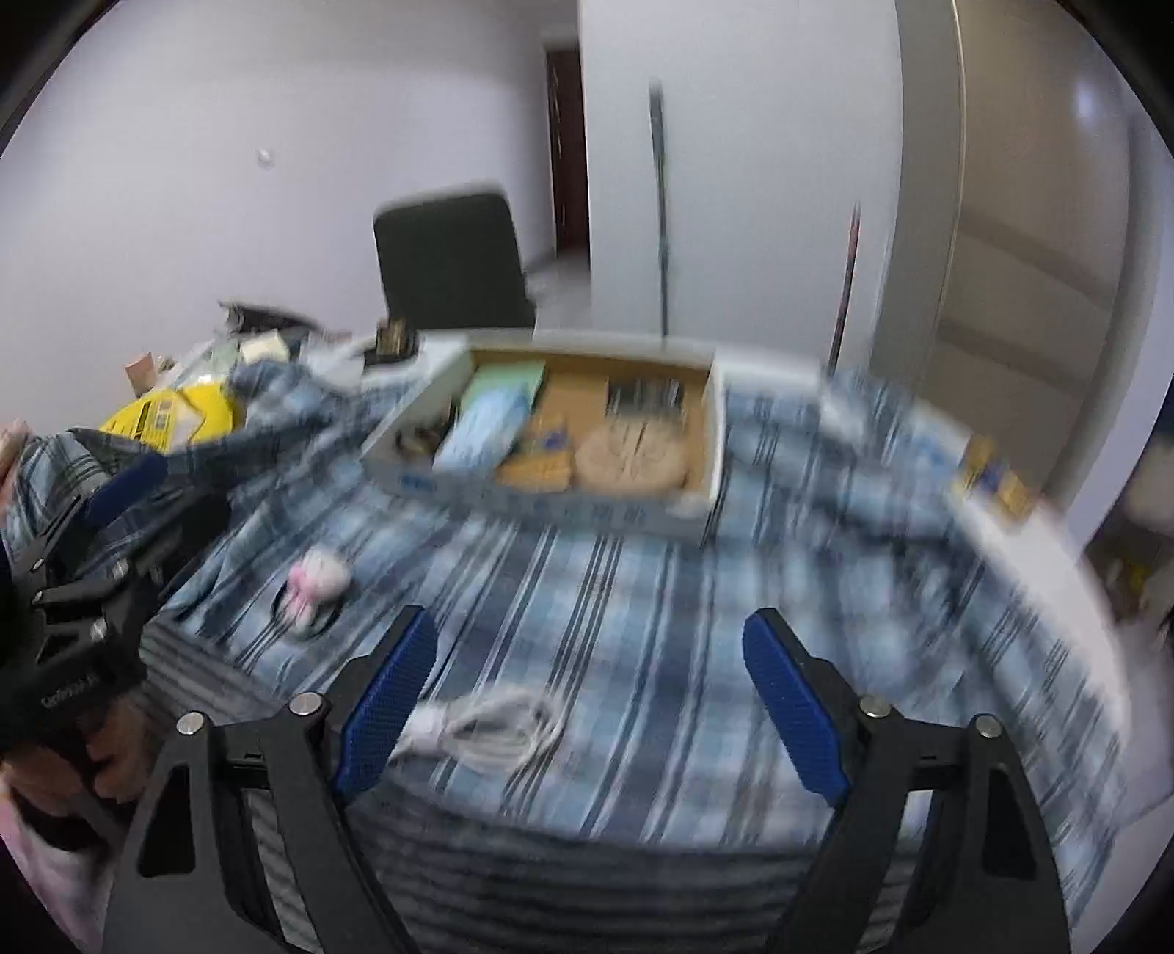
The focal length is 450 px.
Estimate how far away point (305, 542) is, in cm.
28.6
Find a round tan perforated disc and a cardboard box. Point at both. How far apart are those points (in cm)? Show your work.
Round tan perforated disc: pixel (625, 459), depth ~ 31.0 cm
Cardboard box: pixel (580, 369), depth ~ 40.8 cm
Difference across the image ~ 9.6 cm
Depth difference = 40.8 - 31.0 = 9.8 cm
Distance = sqrt(difference across the image**2 + depth difference**2) = sqrt(9.6**2 + 9.8**2) = 13.7 cm
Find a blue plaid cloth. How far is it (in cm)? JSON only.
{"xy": [670, 773], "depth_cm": 17.2}
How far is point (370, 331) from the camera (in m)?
2.055
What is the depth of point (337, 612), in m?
0.239
